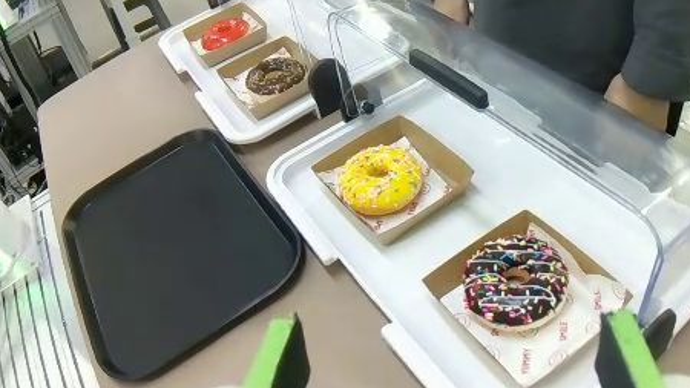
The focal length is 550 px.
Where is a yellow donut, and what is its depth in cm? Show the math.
Location: (384, 175)
Opposite edges: (341, 186), (420, 175)
Span in pixels = √((420 − 341)² + (186 − 175)²) = 80 px
Real span ≈ 8.5 cm
Distance from the camera = focal length × real span / span in pixels = 550 × 8.5 / 80 = 58.4 cm
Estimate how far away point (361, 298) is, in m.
0.524
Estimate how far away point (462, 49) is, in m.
0.477
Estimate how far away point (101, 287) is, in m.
0.570
